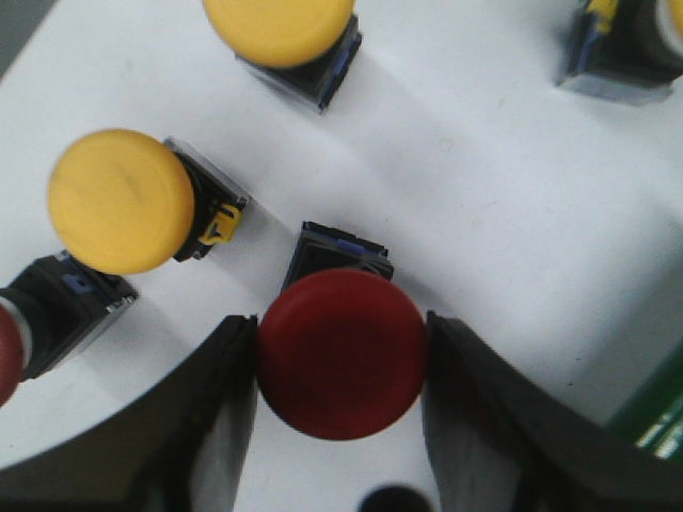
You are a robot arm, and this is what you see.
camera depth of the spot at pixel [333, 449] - 8.5 inches.
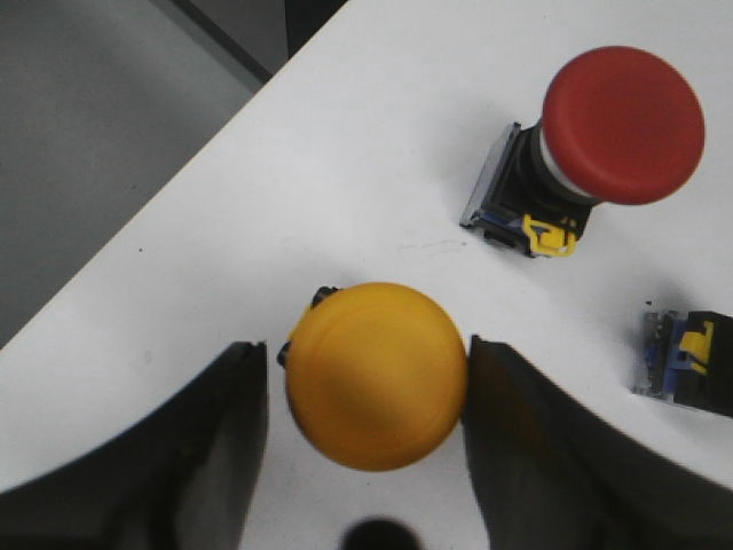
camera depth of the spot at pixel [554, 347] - 7.8 inches.
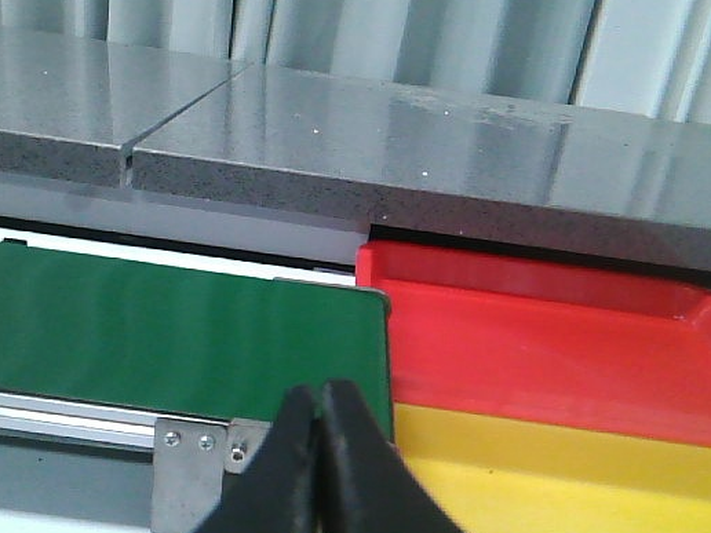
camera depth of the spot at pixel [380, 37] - 47.0 inches.
